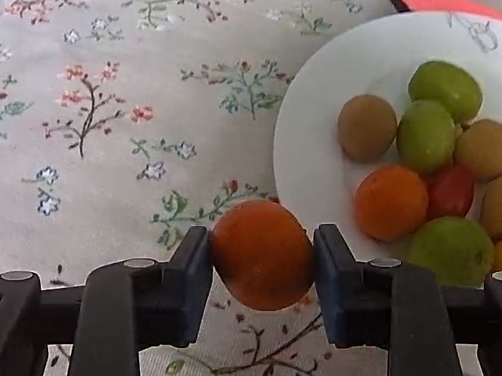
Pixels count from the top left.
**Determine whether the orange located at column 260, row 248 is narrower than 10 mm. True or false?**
false

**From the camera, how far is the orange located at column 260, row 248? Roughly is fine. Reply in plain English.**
The orange located at column 260, row 248 sits about 139 mm away.

